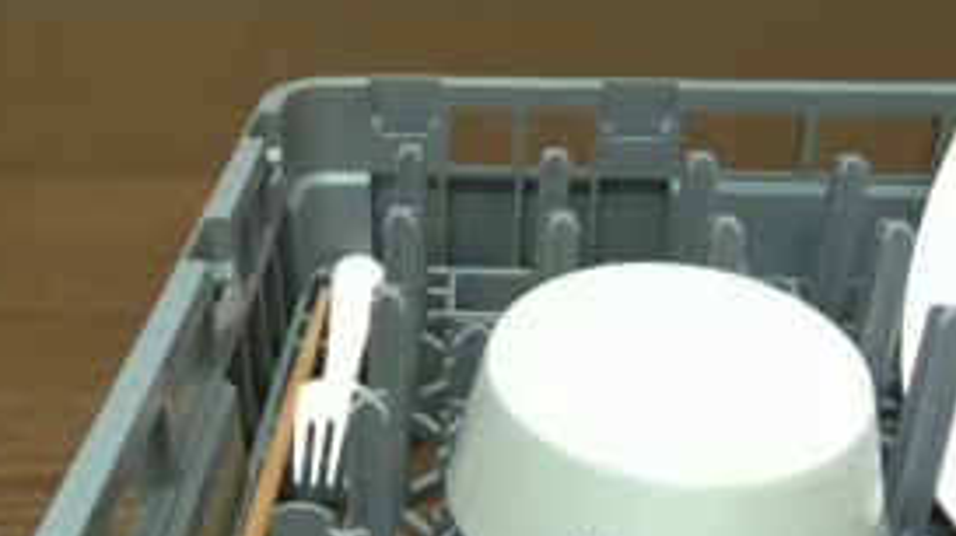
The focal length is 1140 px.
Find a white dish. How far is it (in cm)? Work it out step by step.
Position in the image: (670, 418)
Opposite edges: (474, 386), (879, 521)
Size in the image = √((879 - 474)² + (521 - 386)²) = 427 px
Actual size ≈ 10.3 cm
Distance = focal length · actual size / size in the image = 1140 · 10.3 / 427 = 27.5 cm
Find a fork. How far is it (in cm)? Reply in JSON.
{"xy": [313, 471], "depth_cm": 35.6}
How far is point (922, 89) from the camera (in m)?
0.442
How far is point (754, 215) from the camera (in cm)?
45.8
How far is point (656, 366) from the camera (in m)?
0.291
